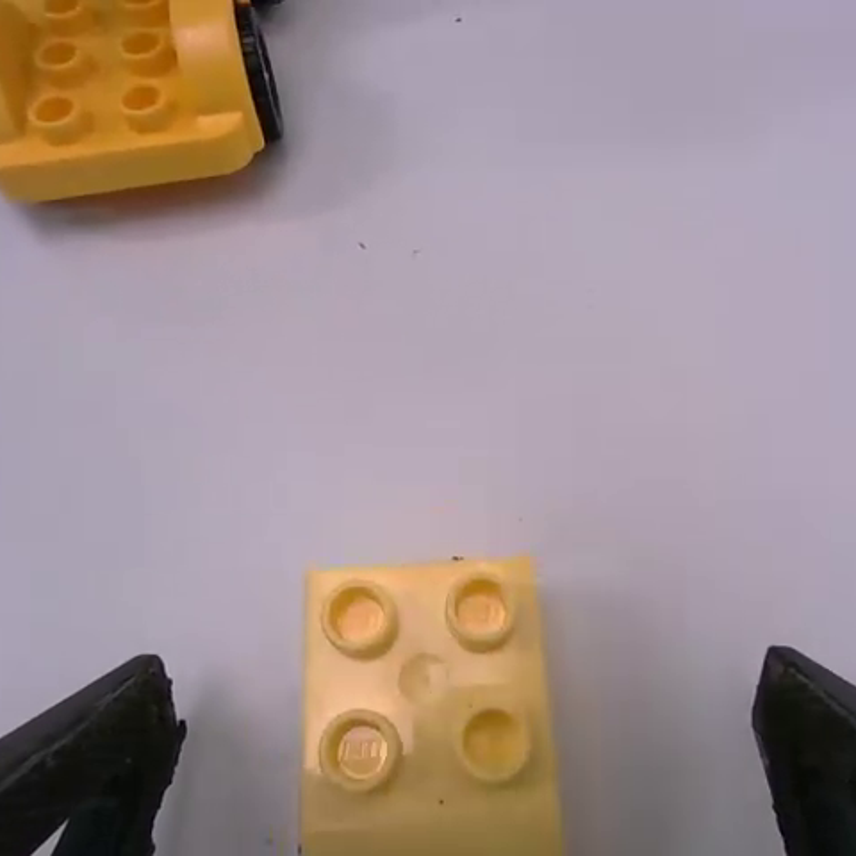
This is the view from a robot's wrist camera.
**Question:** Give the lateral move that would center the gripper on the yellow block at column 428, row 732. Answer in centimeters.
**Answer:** 0.5 cm to the left

